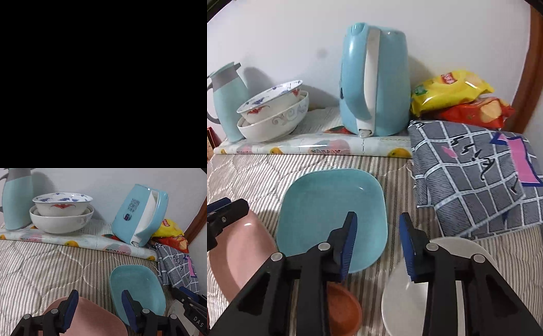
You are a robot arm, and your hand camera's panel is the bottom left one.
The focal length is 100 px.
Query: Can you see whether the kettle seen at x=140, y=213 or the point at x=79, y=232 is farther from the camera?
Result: the point at x=79, y=232
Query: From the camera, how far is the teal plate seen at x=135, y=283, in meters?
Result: 0.22 meters
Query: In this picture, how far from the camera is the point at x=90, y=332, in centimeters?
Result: 12 centimeters
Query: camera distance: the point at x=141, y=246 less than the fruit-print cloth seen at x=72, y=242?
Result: no
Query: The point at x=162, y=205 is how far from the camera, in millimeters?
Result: 187 millimeters
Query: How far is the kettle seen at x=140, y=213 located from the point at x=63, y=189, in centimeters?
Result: 29 centimeters
